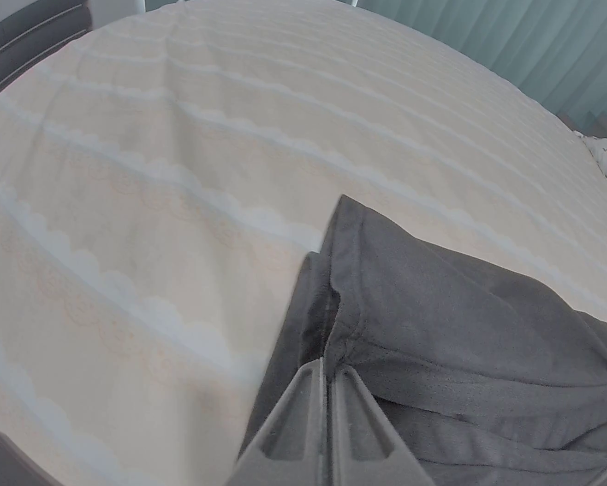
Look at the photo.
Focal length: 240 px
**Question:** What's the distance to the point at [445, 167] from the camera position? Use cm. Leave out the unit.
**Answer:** 21.4

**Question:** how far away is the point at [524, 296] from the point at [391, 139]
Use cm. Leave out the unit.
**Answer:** 18.9

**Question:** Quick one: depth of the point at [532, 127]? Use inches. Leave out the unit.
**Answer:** 16.5

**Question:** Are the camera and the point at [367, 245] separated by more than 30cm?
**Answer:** Nope.

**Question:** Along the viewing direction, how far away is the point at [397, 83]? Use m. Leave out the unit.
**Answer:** 0.307

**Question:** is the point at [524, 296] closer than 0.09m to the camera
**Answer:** Nope.

